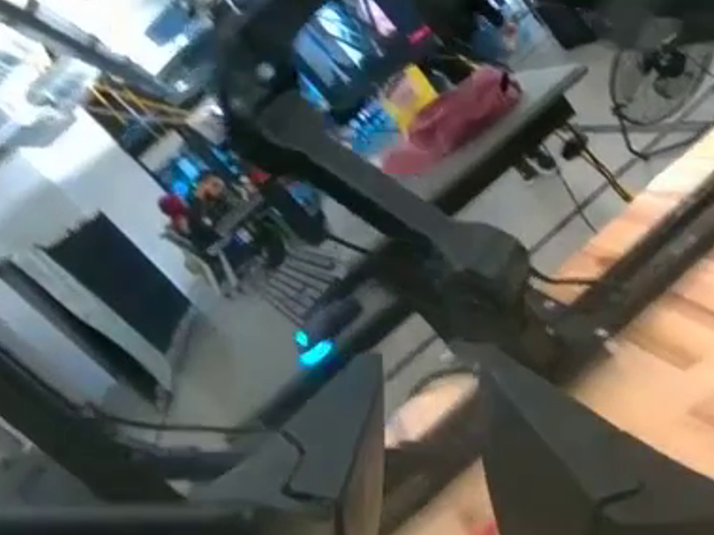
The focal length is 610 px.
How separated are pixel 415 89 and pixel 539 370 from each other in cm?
71.6

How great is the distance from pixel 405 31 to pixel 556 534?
87.7 centimetres

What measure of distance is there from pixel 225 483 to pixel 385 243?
895 millimetres

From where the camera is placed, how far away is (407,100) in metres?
1.162

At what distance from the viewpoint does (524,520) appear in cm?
8.2

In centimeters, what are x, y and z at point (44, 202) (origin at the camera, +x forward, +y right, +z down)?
(457.7, -231.0, -48.0)

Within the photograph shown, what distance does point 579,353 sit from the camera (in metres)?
0.584

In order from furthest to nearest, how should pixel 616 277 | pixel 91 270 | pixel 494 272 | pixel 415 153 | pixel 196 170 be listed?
pixel 91 270 → pixel 196 170 → pixel 415 153 → pixel 616 277 → pixel 494 272

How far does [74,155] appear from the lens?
14.992 feet

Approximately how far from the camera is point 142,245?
15.722ft

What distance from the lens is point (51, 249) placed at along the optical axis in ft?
15.444

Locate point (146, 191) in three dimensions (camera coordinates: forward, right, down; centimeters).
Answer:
(472.6, -161.1, -58.3)

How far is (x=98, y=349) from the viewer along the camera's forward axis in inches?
191.78

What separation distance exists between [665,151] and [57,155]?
13.289 feet

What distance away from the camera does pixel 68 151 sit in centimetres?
455.5

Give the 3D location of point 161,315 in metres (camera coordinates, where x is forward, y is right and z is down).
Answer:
(4.960, -1.573, 0.387)

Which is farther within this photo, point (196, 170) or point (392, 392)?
point (196, 170)

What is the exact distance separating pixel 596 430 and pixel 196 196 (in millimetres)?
4531

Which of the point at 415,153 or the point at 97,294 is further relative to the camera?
the point at 97,294

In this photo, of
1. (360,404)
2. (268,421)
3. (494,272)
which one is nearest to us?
(360,404)

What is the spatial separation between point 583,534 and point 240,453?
1.768ft

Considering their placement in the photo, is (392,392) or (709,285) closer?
(709,285)

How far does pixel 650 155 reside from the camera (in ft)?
8.530
